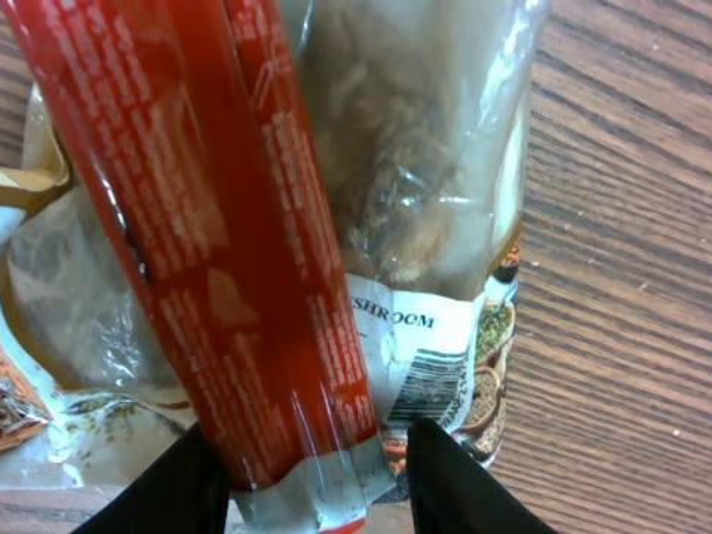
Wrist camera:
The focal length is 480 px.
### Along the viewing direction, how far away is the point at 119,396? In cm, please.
8.4

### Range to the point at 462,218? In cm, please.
8.0

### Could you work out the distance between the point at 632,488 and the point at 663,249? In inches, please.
2.8

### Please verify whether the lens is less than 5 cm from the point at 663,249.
no

